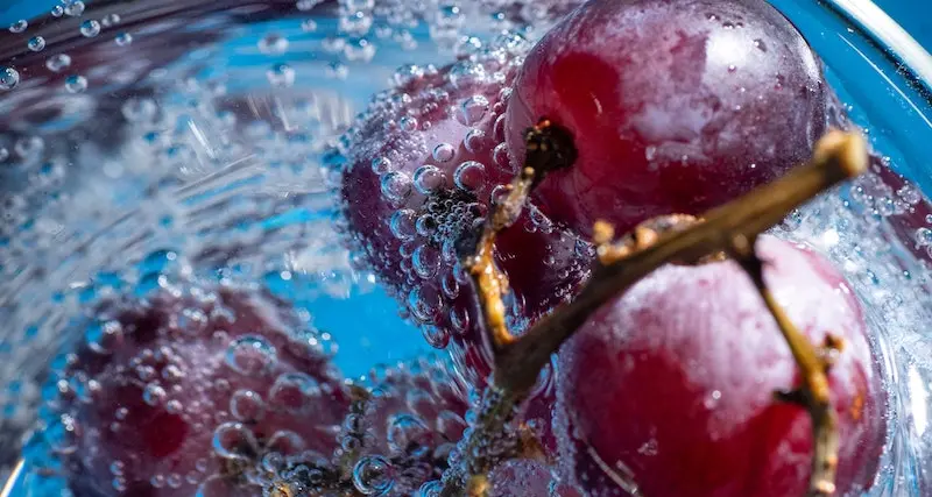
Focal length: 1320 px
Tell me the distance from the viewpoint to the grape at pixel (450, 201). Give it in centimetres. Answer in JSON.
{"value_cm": 9.1}

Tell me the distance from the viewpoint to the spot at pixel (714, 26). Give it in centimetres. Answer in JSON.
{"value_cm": 7.6}

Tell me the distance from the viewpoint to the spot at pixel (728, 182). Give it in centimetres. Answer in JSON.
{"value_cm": 7.6}

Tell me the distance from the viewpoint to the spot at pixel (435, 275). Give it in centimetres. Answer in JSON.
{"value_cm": 9.2}

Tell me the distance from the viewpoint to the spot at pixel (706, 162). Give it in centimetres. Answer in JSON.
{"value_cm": 7.5}

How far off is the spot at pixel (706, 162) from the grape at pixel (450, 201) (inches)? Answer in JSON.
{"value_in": 0.9}

